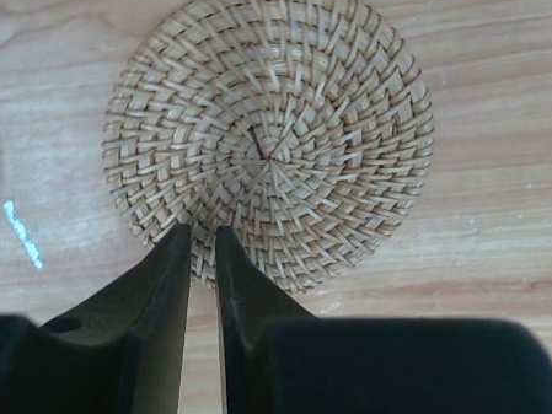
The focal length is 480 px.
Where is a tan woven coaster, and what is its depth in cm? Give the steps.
Pixel: (268, 117)
Opposite edges: (141, 45), (399, 223)
Size in the image = sqrt((399 - 141)^2 + (223 - 45)^2) = 313 px
True size ≈ 9.6 cm
Distance from the camera = focal length * true size / size in the image = 480 * 9.6 / 313 = 14.7 cm
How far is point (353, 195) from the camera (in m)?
0.15
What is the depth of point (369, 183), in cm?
14.6
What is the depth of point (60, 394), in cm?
4.4
